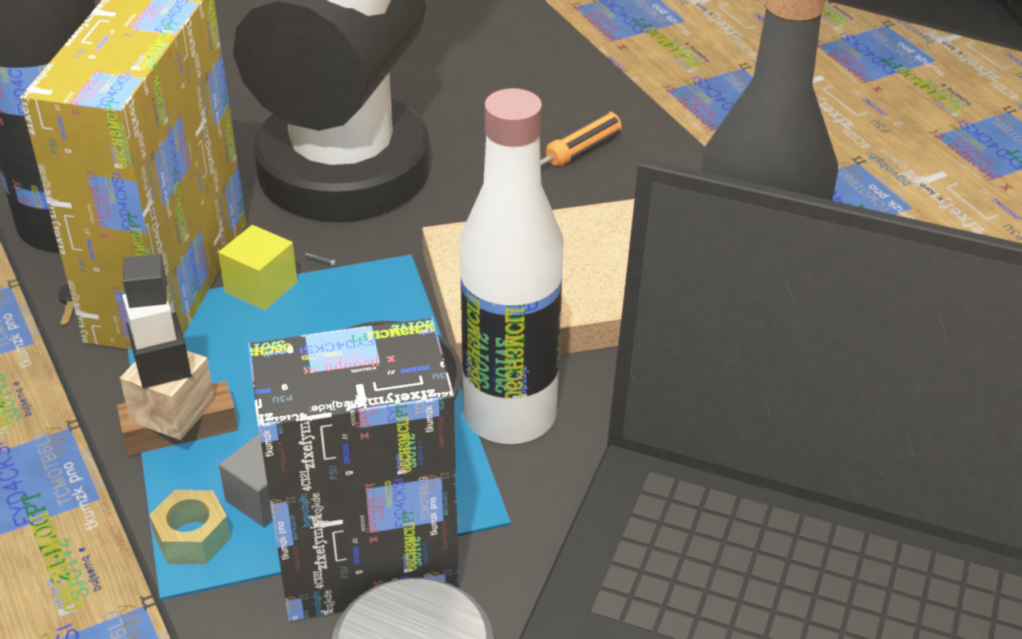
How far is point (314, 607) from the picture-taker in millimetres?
794

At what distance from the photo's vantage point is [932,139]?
2.267 m

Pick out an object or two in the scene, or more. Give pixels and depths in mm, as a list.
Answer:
- nut (186, 513): 843 mm
- box (137, 156): 857 mm

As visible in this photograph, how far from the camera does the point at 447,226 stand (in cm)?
102.6

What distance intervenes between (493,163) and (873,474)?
28.2cm

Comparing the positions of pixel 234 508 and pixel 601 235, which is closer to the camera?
pixel 234 508

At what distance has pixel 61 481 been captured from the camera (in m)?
1.718

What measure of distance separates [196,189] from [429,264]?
0.168m

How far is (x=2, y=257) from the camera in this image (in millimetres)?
2030

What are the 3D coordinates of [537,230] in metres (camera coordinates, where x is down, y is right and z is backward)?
(-0.050, 0.015, -0.803)

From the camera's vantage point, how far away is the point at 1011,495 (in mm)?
799

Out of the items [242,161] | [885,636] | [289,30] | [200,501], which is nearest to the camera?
[885,636]

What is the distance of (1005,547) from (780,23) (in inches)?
12.84

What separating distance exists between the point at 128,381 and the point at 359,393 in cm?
21.1

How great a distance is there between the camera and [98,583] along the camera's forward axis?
1.605m

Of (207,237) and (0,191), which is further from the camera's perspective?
(0,191)

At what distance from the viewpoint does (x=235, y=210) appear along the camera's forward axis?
3.401 ft

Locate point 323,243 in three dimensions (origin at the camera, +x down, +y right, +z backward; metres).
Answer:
(-0.056, -0.137, -1.051)
